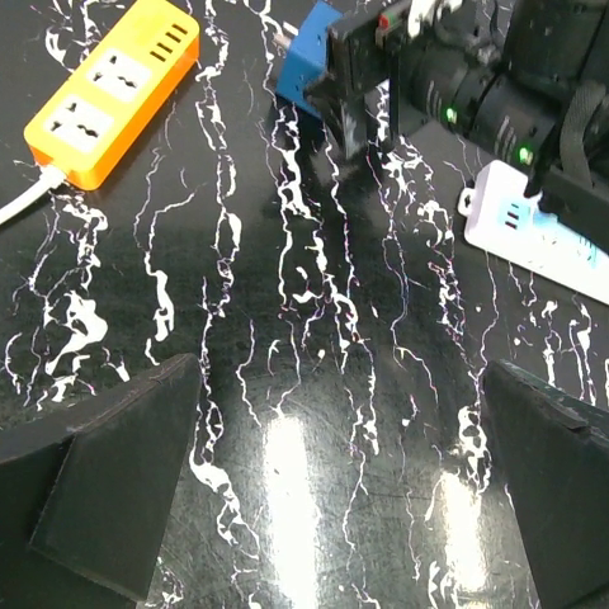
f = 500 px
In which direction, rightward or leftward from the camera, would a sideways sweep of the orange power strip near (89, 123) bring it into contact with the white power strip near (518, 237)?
rightward
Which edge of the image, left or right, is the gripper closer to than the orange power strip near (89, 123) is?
right
